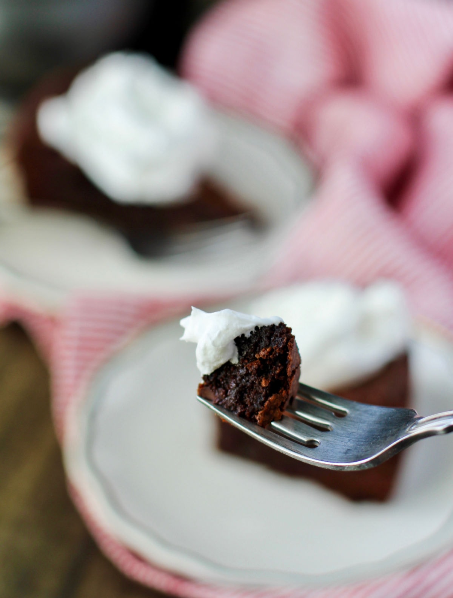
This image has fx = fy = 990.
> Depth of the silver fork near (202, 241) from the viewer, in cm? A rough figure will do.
42 centimetres
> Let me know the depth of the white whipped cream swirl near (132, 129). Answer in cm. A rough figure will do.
41 centimetres
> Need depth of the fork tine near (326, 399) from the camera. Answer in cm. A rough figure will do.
26 centimetres
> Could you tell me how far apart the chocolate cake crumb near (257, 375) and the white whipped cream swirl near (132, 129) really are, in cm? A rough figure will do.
19 centimetres
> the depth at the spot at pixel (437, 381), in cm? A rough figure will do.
32 centimetres
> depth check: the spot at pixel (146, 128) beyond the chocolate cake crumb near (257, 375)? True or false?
true
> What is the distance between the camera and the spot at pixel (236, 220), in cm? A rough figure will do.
43 centimetres
